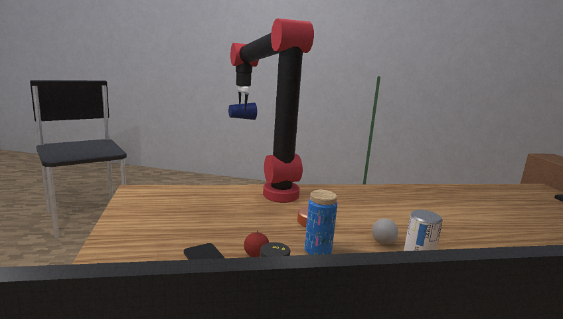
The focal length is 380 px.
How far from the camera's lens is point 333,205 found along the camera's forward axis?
2.879 ft

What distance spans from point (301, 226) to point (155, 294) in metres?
0.78

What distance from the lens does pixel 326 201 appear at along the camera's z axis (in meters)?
0.86

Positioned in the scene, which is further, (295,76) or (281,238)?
(295,76)

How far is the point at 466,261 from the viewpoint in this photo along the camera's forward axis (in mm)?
352

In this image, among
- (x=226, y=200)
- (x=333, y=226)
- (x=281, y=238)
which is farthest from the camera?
(x=226, y=200)

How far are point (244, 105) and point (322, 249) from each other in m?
0.91

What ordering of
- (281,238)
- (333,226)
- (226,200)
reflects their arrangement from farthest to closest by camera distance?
(226,200) > (281,238) > (333,226)

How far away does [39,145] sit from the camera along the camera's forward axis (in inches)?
91.90

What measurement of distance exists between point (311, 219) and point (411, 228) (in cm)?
24.7

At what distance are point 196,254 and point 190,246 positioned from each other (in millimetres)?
54

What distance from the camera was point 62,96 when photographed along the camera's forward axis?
7.691 ft

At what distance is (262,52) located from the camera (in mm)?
1310

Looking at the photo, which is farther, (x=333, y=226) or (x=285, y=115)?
(x=285, y=115)

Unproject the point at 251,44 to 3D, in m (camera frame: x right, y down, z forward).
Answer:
(-0.111, -0.423, 1.398)

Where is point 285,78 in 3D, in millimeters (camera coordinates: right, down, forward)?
(11, -241, 1128)

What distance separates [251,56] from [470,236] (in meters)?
0.95

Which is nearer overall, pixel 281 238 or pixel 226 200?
pixel 281 238

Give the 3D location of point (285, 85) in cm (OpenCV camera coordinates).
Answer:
(1.3, -22.0, 113.2)

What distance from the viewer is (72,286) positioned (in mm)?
288

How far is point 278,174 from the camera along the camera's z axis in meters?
1.19

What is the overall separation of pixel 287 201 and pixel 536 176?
45.16 inches

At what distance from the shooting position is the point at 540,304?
386 millimetres
